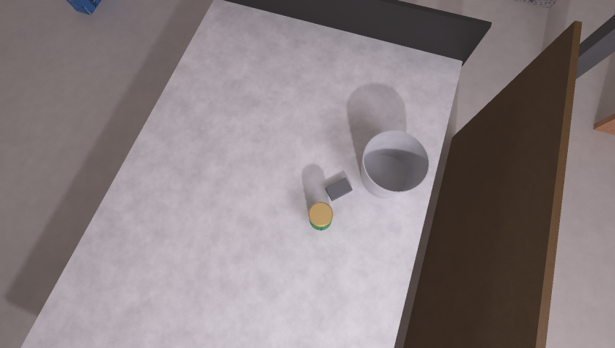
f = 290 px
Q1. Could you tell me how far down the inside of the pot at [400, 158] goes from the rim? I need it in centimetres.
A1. 16

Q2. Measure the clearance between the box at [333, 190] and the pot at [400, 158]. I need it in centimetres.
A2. 4

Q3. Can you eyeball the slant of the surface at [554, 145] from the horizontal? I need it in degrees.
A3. 90

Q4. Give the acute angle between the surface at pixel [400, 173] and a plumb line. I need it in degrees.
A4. 90

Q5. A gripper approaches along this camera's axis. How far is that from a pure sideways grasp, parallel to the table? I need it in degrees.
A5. 73

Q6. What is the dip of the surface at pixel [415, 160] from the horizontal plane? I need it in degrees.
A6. 84

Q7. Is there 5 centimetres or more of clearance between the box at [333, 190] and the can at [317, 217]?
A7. No

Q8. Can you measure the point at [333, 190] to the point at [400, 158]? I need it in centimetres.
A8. 25

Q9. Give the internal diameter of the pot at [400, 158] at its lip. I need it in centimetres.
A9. 19

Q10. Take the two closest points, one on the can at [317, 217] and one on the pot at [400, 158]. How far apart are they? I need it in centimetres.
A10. 13

